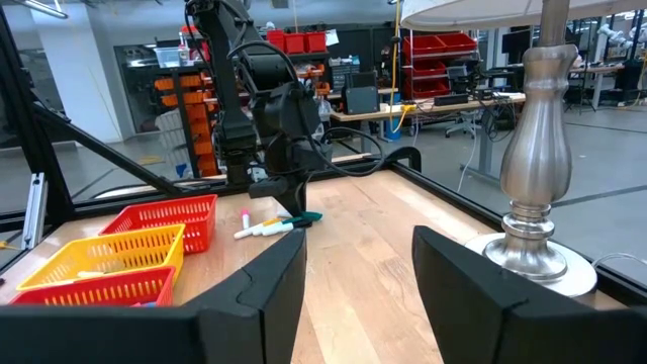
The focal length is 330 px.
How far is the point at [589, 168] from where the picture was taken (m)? Approx. 2.978 m.
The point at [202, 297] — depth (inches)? Approx. 2.4 in.
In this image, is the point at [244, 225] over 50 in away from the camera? No.
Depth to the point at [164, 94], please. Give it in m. Approx. 2.684 m.
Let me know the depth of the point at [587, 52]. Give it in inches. Approx. 191.0 in.
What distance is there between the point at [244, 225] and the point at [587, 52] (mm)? Approx. 6260 mm.
